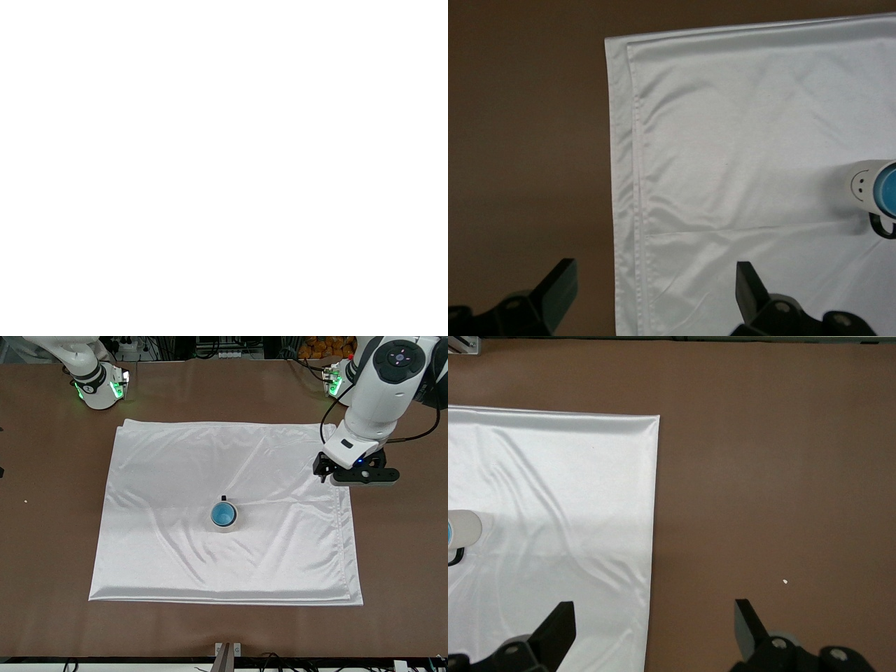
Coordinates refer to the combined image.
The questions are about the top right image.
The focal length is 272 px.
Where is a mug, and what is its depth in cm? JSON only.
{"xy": [863, 184], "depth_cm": 41.1}
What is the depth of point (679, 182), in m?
0.504
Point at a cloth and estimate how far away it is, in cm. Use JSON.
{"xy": [742, 140], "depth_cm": 48.7}
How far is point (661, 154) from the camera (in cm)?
50.5
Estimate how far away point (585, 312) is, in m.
0.539
